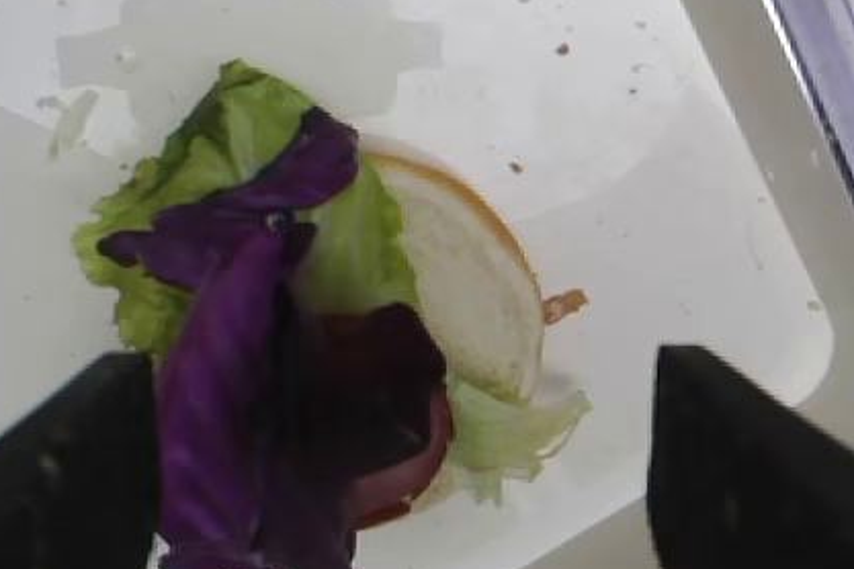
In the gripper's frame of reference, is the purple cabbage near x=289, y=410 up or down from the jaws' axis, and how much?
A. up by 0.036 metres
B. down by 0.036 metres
B
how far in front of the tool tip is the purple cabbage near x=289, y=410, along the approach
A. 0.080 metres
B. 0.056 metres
B
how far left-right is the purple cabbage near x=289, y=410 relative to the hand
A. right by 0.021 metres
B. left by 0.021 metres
B
